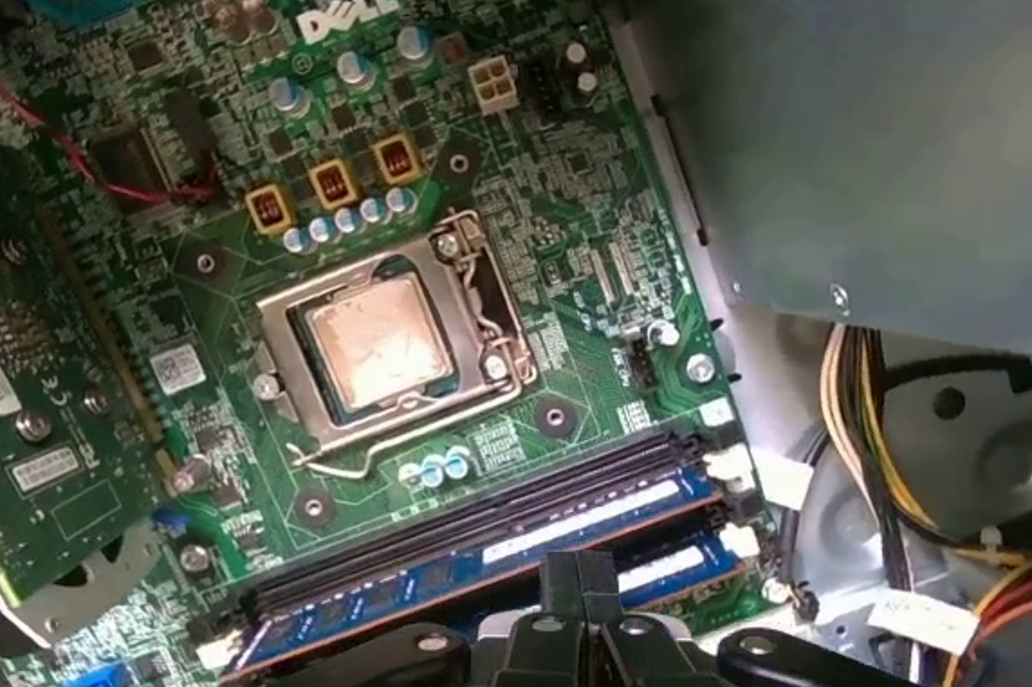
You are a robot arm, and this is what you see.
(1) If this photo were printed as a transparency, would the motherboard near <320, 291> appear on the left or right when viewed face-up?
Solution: Left
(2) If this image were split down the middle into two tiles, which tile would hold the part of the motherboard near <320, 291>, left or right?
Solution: Left
